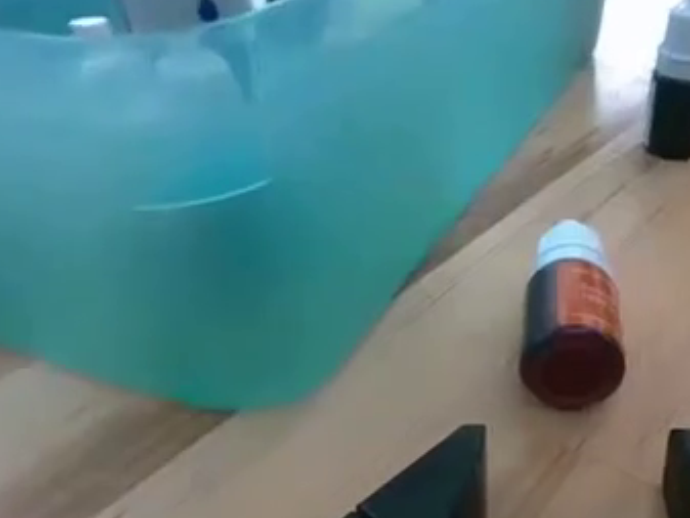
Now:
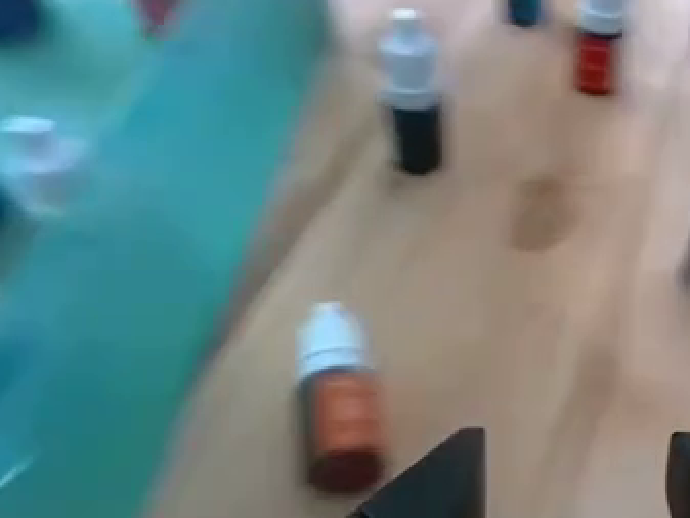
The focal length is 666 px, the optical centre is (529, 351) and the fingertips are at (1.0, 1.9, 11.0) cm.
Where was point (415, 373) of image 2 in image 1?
[656, 315]
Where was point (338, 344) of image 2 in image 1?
[582, 242]
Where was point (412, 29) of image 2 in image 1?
out of view
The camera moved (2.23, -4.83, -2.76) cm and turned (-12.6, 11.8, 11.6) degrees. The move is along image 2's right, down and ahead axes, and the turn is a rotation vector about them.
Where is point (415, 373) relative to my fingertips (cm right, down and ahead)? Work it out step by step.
Match in image 1: (656, 315)
Lens distortion: small
With the camera's turn undone = (656, 315) rotated by (12.6, -11.8, -11.6) degrees = (495, 154)
Parallax in y = 154 - 373 = -219 px
Pixels from centre = 154 - 351 = -197 px
Depth = (focal length * move down - pixels from centre * move ahead) / parallax = (666 * (-4.83) - (-197) * (-2.76)) / (-219) = (-3216.78 - 543.72) / (-219) = -3760.5 / (-219) = 17.2 cm
Right of the camera = (x - centre x) * depth / focal length = (415 - 529) * 17.2 / 666 = -2.9 cm
Down from the camera = (y - centre y) * depth / focal length = (373 - 351) * 17.2 / 666 = 0.6 cm
From the fingertips = (right, down, depth) - fingertips = (-2.9, 0.6, 17.2) - (1.0, 1.9, 11.0) = (-3.9, -1.3, 6.2) cm
Between the fingers? no
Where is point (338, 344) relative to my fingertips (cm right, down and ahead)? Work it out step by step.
Match in image 1: (582, 242)
Lens distortion: small
With the camera's turn undone = (582, 242) rotated by (12.6, -11.8, -11.6) degrees = (403, 87)
Parallax in y = 87 - 344 = -257 px
Pixels from centre = 87 - 351 = -264 px
Depth = (focal length * move down - pixels from centre * move ahead) / parallax = (666 * (-4.83) - (-264) * (-2.76)) / (-257) = (-3216.78 - 728.64) / (-257) = -3945.42 / (-257) = 15.4 cm
Right of the camera = (x - centre x) * depth / focal length = (338 - 529) * 15.4 / 666 = -4.4 cm
Down from the camera = (y - centre y) * depth / focal length = (344 - 351) * 15.4 / 666 = -0.2 cm
From the fingertips = (right, down, depth) - fingertips = (-4.4, -0.2, 15.4) - (1.0, 1.9, 11.0) = (-5.4, -2.1, 4.4) cm
Between the fingers? no
